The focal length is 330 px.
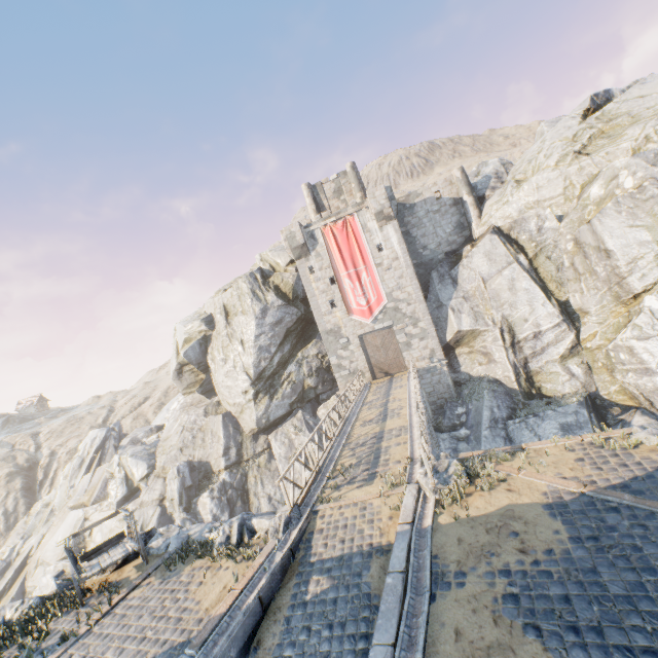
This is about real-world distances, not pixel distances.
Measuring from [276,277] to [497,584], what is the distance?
28892 mm

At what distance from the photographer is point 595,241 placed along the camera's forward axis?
757 inches

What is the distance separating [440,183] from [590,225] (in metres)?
12.4

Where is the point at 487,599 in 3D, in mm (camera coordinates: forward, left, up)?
(5332, -2574, -4391)

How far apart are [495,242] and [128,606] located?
27856 millimetres

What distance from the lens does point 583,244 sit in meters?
20.3

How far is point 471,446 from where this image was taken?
865 inches

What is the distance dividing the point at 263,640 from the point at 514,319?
75.8 feet

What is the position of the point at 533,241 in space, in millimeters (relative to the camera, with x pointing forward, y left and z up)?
(23766, -14742, 6350)

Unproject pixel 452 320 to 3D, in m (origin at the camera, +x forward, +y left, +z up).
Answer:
(25.91, -9.76, 0.69)

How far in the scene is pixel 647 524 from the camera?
224 inches

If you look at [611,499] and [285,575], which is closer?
[611,499]

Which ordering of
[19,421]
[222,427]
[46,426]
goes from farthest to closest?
[19,421], [46,426], [222,427]

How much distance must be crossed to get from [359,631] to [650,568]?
491 cm

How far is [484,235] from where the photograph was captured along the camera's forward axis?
26.0 meters

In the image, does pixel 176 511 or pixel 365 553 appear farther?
pixel 176 511

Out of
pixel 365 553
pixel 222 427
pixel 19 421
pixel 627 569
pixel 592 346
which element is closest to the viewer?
pixel 627 569

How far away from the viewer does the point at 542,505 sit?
7000 mm

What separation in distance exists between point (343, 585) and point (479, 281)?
2348 centimetres

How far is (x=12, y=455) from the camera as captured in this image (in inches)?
1839

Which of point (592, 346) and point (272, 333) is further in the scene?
point (272, 333)

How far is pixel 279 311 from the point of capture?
98.1ft

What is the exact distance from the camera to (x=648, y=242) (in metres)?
16.8
